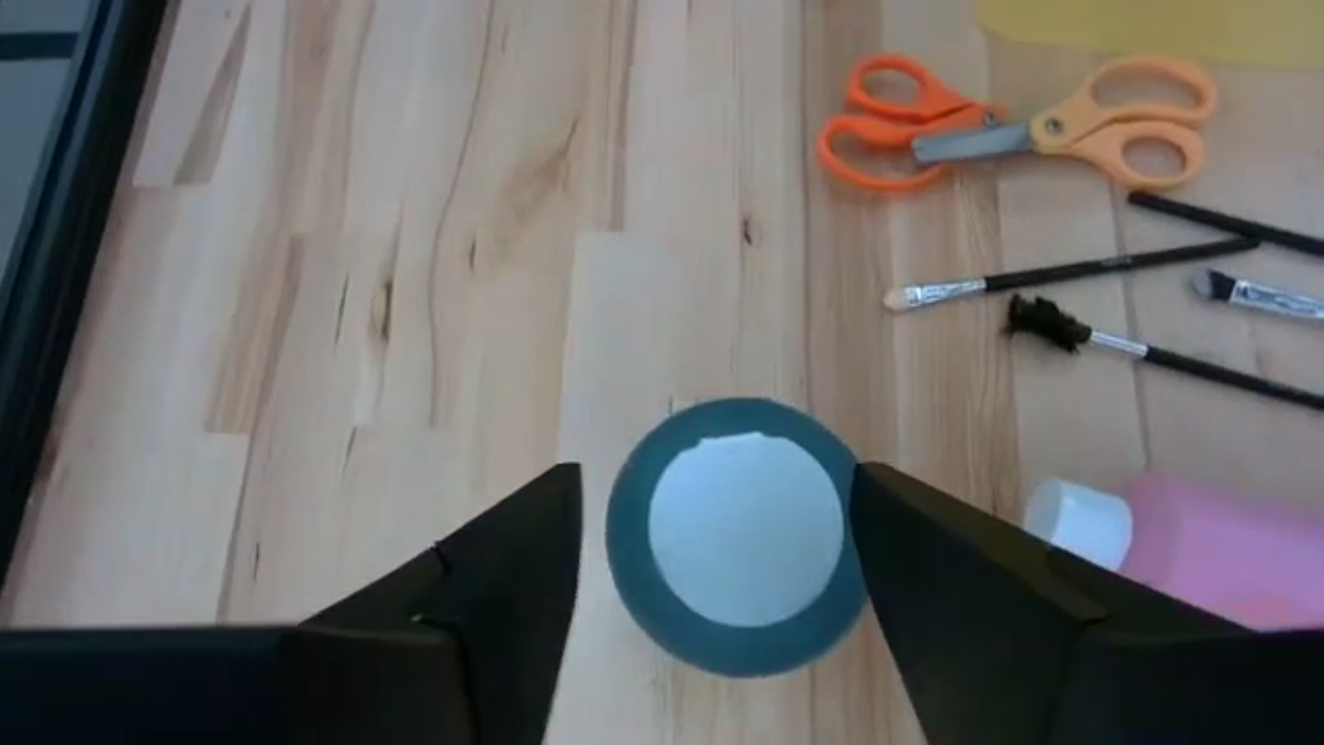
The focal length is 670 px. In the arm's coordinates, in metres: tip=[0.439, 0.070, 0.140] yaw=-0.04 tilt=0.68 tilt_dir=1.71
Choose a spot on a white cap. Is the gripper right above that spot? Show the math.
White cap: at (1078, 518)
Going straight down, the gripper lands at: (728, 496)
Offset right in the image ≈ 0.104 m
Offset up in the image ≈ 0.008 m (measured in the arm's xy plane; from this camera angle, the point appears below the landing spot)
Image right, in the arm's axes = (cos(yaw), sin(yaw)) = (cos(-0.04), sin(-0.04)) = (0.999, -0.040)
Image up, in the arm's axes = (-sin(yaw), cos(yaw)) = (0.040, 0.999)
Move = offset right × image right + offset up × image up = 0.104 × (0.999, -0.040) + 0.008 × (0.040, 0.999) = (0.104, 0.004) m
New position = tip + move = (0.439, 0.070) + (0.104, 0.004) = (0.543, 0.074) m
Distance to move = √(0.104² + 0.004²) = 0.104 m
Lined up (within 0.02 m)? 0.104 ≥ 0.02, so no
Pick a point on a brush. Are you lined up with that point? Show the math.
Brush: at (1037, 317)
Going straight down, the gripper lands at: (728, 496)
Offset right in the image ≈ 0.113 m
Offset up in the image ≈ 0.087 m
Image right, in the arm's axes = (cos(yaw), sin(yaw)) = (cos(-0.04), sin(-0.04)) = (0.999, -0.040)
Image up, in the arm's axes = (-sin(yaw), cos(yaw)) = (0.040, 0.999)
Move = offset right × image right + offset up × image up = 0.113 × (0.999, -0.040) + 0.087 × (0.040, 0.999) = (0.116, 0.082) m
New position = tip + move = (0.439, 0.070) + (0.116, 0.082) = (0.555, 0.152) m
Distance to move = √(0.116² + 0.082²) = 0.142 m
Lined up (within 0.02 m)? 0.142 ≥ 0.02, so no
